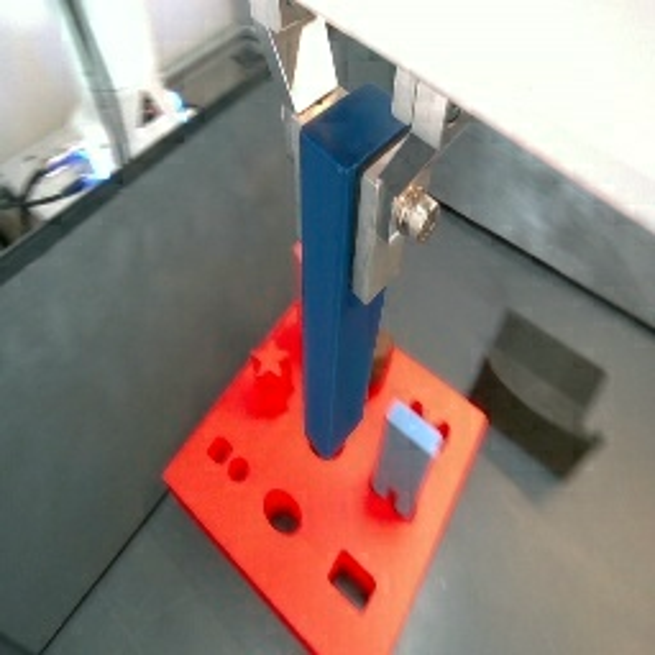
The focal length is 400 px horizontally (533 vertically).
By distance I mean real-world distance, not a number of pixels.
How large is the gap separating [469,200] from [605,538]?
0.38 metres

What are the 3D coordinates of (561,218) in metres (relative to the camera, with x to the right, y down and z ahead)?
(0.340, -0.118, 0.559)

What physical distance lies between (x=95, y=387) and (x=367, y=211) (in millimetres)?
350

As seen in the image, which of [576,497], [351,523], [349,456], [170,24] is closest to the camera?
[351,523]

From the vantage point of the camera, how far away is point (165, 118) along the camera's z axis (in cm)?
56.8

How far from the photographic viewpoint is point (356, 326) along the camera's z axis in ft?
0.55

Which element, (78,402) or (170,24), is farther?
(170,24)

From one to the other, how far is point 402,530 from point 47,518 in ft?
1.04

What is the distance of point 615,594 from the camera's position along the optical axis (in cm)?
37.6

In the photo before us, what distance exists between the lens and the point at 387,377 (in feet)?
1.41

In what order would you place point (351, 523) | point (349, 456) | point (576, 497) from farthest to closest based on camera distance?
point (576, 497) → point (349, 456) → point (351, 523)

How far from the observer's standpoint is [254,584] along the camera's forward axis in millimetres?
347

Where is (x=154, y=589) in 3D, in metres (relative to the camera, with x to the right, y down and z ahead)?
(-0.157, 0.185, 0.378)

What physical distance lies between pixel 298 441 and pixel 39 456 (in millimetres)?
229

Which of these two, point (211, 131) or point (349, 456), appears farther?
point (211, 131)

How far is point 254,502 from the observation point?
0.37 meters

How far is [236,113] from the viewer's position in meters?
0.47

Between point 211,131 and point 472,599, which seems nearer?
point 472,599

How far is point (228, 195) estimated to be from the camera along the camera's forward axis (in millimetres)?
466

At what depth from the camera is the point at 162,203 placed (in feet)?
1.38

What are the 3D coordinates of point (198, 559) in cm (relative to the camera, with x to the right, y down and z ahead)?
(-11.9, 16.8, 39.1)

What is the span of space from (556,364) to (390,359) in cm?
21.6

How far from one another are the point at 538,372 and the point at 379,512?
0.26 meters
